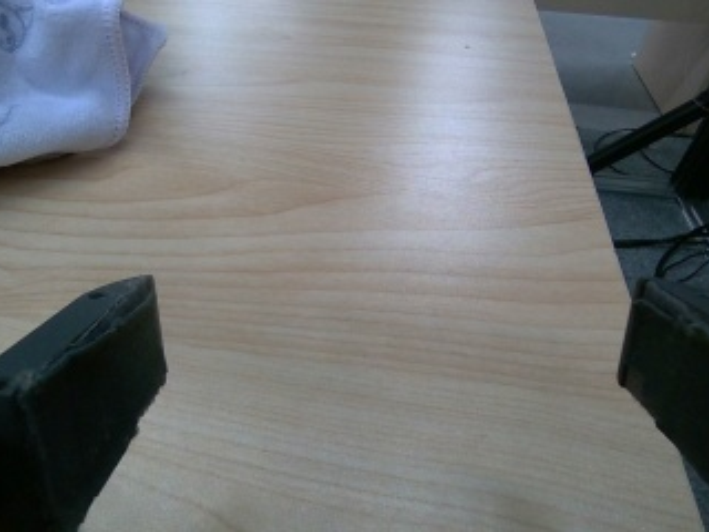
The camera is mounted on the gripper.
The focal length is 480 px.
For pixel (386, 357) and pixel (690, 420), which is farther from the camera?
pixel (386, 357)

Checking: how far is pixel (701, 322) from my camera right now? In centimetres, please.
7

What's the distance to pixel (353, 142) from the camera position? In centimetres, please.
23

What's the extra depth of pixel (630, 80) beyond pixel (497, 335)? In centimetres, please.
158

